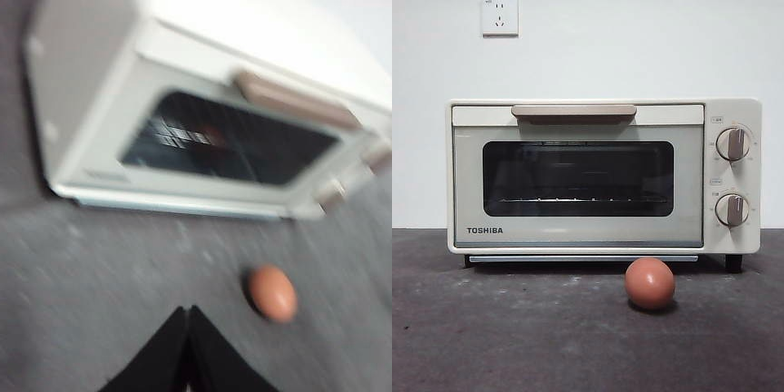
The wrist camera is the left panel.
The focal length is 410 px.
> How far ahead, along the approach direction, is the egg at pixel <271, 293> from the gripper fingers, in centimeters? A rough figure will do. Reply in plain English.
About 27 cm.
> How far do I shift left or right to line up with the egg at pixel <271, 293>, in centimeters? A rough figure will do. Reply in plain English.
8 cm to the right, more or less.
